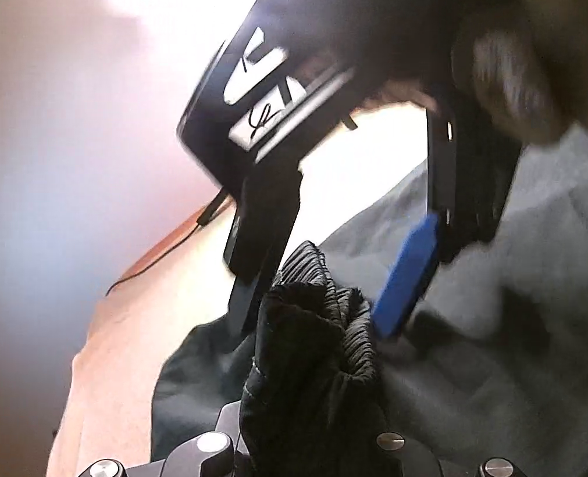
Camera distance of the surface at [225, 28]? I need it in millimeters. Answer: 518 millimeters
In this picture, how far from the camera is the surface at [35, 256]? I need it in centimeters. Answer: 53.8 centimeters
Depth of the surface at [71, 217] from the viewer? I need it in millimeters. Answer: 543 millimeters
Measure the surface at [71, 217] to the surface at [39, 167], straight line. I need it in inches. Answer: 4.4 inches
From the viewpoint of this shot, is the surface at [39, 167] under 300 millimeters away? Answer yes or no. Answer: No
